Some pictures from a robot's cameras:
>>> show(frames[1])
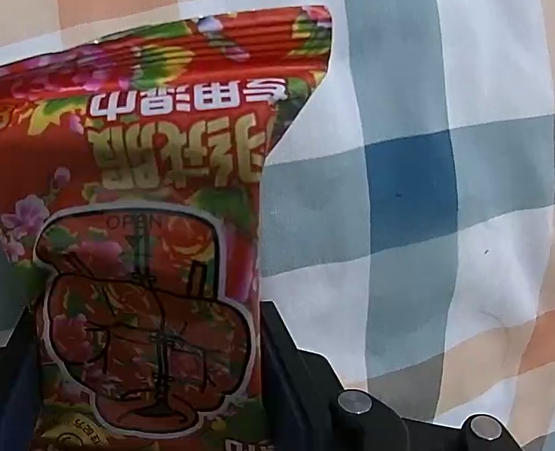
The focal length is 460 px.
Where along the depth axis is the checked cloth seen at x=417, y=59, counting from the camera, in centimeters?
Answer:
12.0
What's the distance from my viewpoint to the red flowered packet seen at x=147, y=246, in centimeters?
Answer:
8.4
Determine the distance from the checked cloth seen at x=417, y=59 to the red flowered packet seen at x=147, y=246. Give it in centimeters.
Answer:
8.9
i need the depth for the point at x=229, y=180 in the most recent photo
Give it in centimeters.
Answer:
8.3
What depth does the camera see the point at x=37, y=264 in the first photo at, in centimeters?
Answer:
8.3
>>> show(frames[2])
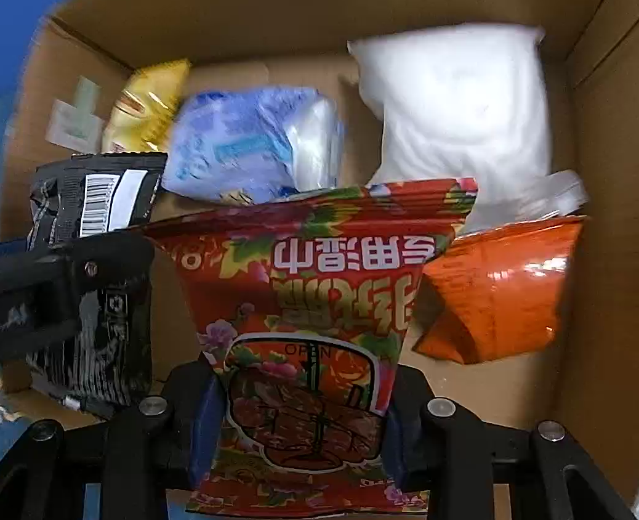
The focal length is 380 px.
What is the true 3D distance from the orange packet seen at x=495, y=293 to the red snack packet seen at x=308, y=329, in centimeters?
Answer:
12.2
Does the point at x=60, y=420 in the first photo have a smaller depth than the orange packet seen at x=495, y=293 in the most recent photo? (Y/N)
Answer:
Y
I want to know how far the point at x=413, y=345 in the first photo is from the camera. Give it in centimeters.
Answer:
14.0
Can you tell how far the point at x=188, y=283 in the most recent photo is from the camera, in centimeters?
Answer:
8.3
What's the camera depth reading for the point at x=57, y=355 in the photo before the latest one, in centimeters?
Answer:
8.7
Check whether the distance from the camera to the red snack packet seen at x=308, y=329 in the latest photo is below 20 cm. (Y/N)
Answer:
Y
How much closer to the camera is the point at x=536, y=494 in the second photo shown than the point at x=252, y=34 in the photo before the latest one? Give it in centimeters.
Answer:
3.0
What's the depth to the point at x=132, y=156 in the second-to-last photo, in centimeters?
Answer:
8.0
